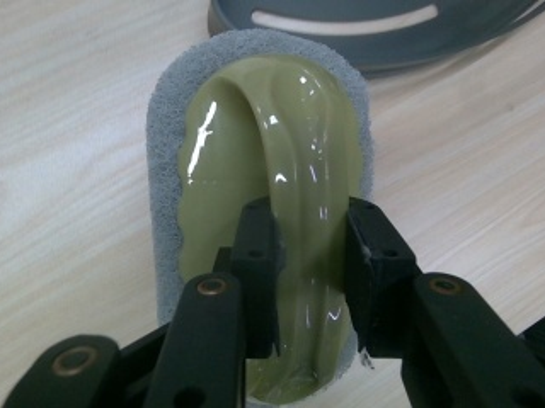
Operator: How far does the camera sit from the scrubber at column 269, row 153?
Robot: 3.6 inches
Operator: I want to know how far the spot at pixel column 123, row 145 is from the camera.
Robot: 7.9 inches
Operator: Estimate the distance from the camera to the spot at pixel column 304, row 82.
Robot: 3.7 inches
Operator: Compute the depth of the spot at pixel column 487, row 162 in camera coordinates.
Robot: 9.8 inches
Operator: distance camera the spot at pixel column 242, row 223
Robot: 3.5 inches
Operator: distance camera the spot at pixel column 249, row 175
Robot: 4.1 inches
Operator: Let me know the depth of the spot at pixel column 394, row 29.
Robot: 8.8 inches
